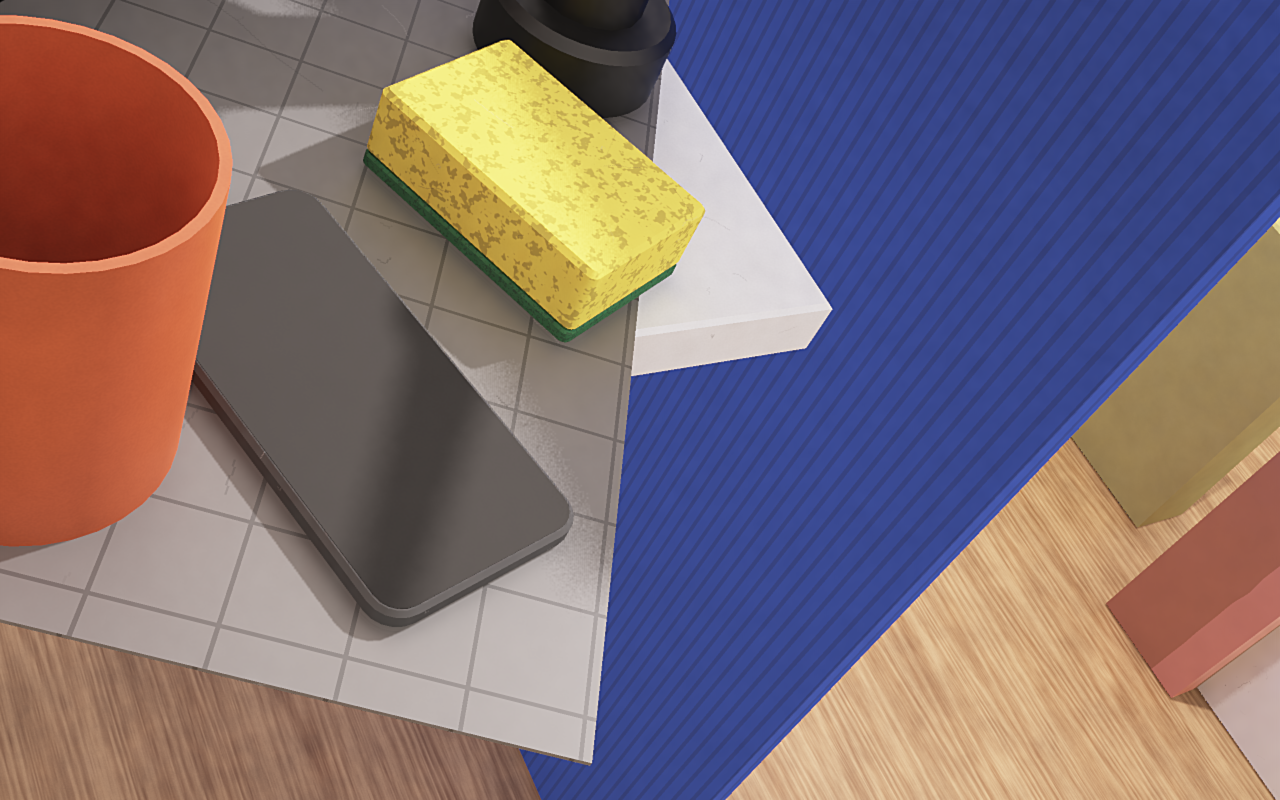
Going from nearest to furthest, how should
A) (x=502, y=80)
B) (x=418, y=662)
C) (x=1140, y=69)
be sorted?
(x=418, y=662) → (x=502, y=80) → (x=1140, y=69)

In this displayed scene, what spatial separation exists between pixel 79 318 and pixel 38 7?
9.59 inches

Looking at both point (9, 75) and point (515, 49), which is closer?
point (9, 75)

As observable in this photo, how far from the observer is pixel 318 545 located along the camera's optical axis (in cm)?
40.0

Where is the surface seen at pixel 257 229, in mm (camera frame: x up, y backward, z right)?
(56, -461, -125)

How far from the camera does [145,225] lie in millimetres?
385

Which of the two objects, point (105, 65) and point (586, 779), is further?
point (586, 779)

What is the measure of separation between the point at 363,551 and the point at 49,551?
0.270ft

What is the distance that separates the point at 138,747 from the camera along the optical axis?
126.8 cm

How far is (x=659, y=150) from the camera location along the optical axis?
58.2cm

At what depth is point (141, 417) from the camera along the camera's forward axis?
35.6cm

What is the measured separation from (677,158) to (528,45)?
0.257 feet

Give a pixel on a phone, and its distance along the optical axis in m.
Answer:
[363, 417], 0.428 m

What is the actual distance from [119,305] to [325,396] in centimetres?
11.7

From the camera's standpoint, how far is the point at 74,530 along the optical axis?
375mm

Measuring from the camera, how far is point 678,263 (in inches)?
21.31

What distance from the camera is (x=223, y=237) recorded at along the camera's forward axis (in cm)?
45.3

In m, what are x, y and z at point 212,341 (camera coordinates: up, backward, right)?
(0.018, -0.426, -0.129)
